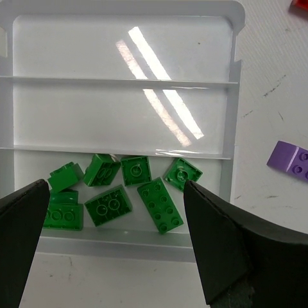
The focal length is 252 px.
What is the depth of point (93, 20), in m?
0.292
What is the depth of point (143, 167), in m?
0.290
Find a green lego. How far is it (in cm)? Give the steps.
Position in the image: (108, 205)
Edge pixels: (90, 215), (127, 197)
Apparent size = √((127 − 90)² + (215 − 197)²) = 41 px
Actual size ≈ 5.0 cm
Distance from the camera = focal length × actual size ÷ apparent size = 252 × 5.0 ÷ 41 = 30.7 cm
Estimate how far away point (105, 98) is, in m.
0.303
